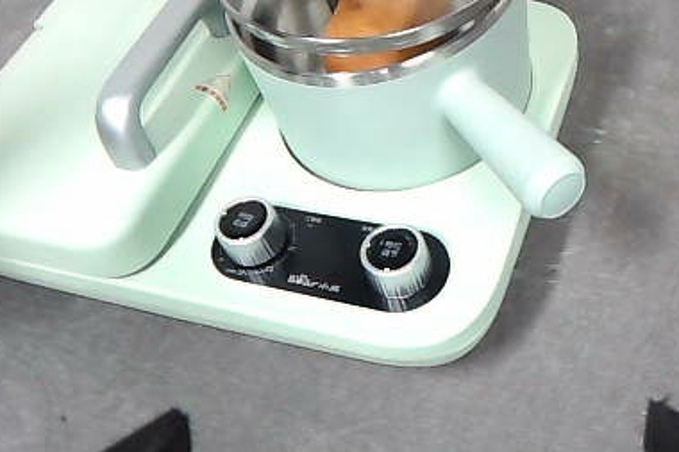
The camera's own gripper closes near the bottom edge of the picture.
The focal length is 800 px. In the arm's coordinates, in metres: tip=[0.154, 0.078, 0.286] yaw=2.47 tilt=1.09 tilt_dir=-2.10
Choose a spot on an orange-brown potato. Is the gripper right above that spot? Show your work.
Orange-brown potato: pixel (386, 0)
Where the gripper would land: below the picture
Offset right in the picture ≈ -0.046 m
Offset up in the picture ≈ 0.298 m
Picture right, in the arm's axes = (cos(yaw), sin(yaw)) = (cos(2.47), sin(2.47)) = (-0.783, 0.622)
Picture up, in the arm's axes = (-sin(yaw), cos(yaw)) = (-0.622, -0.783)
Move = offset right × picture right + offset up × picture up = -0.046 × (-0.783, 0.622) + 0.298 × (-0.622, -0.783) = (-0.149, -0.262) m
Goal = tip + move = (0.154, 0.078) + (-0.149, -0.262) = (0.005, -0.184) m
Distance to move = √((-0.149)² + (-0.262)²) = 0.301 m
Lined up (within 0.02 m)? 0.301 ≥ 0.02, so no
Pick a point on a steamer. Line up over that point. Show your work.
Steamer: pixel (383, 109)
Where the gripper would land: below the picture
Offset right in the picture ≈ -0.054 m
Offset up in the picture ≈ 0.241 m
Picture right, in the arm's axes = (cos(yaw), sin(yaw)) = (cos(2.47), sin(2.47)) = (-0.783, 0.622)
Picture up, in the arm's axes = (-sin(yaw), cos(yaw)) = (-0.622, -0.783)
Move = offset right × picture right + offset up × picture up = -0.054 × (-0.783, 0.622) + 0.241 × (-0.622, -0.783) = (-0.108, -0.222) m
Goal = tip + move = (0.154, 0.078) + (-0.108, -0.222) = (0.046, -0.144) m
Distance to move = √((-0.108)² + (-0.222)²) = 0.247 m
Lined up before moving (within 0.02 m)? 0.247 ≥ 0.02, so no
